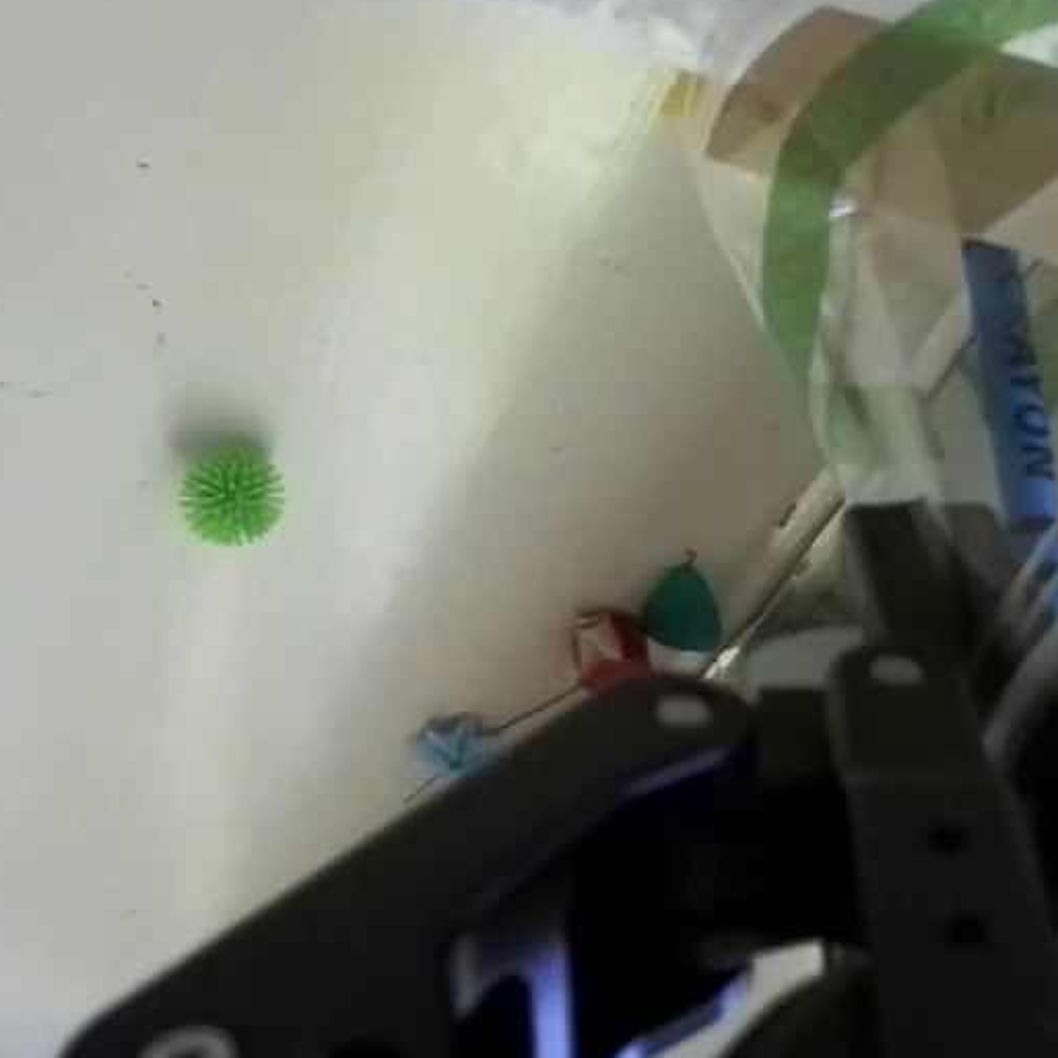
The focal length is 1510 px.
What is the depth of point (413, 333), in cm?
55.4
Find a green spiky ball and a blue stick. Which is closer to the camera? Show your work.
Green spiky ball: at (229, 487), depth ≈ 57.3 cm
Blue stick: at (1001, 312), depth ≈ 17.0 cm
Compare the depths: 17.0 < 57.3
Closer: blue stick
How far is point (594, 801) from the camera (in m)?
0.108
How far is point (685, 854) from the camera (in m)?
0.118
